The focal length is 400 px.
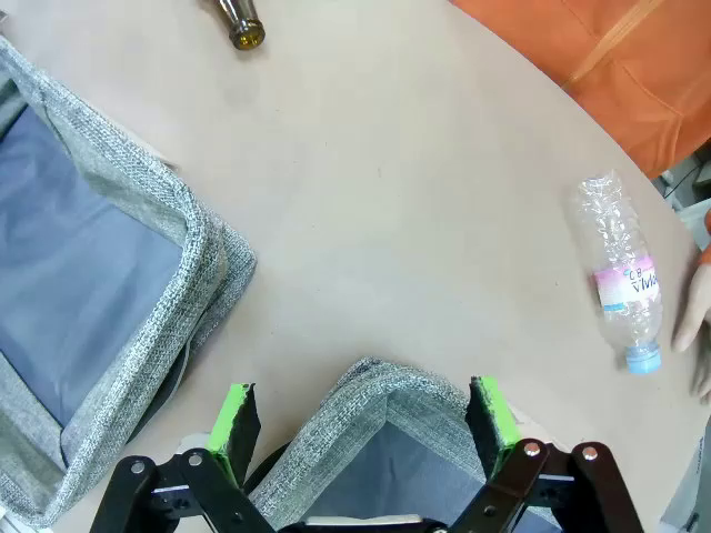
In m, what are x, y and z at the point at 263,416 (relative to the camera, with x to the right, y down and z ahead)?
(-0.062, 0.097, 0.254)

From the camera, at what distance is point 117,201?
24.6 cm

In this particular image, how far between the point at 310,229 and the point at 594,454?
228 mm

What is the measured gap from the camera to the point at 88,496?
222 millimetres

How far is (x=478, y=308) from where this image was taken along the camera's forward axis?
0.29 m

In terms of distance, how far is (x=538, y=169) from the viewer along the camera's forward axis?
31.3cm

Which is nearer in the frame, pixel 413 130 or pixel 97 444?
pixel 97 444

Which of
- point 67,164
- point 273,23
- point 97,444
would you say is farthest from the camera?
point 273,23

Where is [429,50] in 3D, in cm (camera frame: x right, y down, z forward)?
(6.7, -20.1, 31.6)

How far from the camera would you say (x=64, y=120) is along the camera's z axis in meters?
0.18

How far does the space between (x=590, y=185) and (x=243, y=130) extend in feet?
0.92

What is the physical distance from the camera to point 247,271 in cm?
26.2

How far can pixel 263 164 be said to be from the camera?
27.9 centimetres

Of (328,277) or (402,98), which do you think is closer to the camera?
(328,277)

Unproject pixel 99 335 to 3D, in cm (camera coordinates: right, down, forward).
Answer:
(-17.8, 4.3, 23.6)

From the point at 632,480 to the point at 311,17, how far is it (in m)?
0.54

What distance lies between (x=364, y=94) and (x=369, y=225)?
11.1 cm

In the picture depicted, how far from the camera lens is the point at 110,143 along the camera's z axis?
0.534 ft

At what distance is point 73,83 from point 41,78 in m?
0.14

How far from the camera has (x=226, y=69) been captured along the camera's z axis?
0.29 m

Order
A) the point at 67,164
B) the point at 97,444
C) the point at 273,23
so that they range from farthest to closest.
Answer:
the point at 273,23
the point at 67,164
the point at 97,444

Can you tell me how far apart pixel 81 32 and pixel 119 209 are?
0.22 meters

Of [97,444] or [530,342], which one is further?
[530,342]
